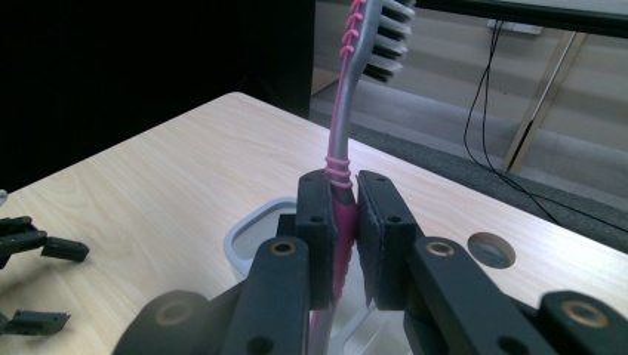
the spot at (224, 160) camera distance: 502 mm
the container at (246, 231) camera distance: 254 mm
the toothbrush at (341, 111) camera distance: 93 mm
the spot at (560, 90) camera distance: 1138 mm
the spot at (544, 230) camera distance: 375 mm
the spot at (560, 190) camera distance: 1376 mm
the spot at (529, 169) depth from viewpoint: 1429 mm
